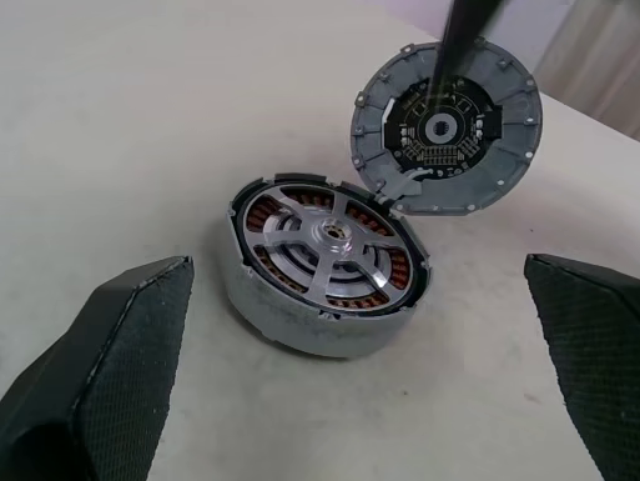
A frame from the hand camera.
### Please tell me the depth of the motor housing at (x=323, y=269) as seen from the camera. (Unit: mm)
209

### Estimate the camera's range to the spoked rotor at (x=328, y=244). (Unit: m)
0.221

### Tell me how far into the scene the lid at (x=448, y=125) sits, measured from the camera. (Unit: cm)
23.9

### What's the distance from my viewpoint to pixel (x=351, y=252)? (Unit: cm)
22.2

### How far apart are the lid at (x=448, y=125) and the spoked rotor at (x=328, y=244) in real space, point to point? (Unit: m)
0.084

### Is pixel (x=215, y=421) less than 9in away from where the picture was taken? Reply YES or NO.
YES

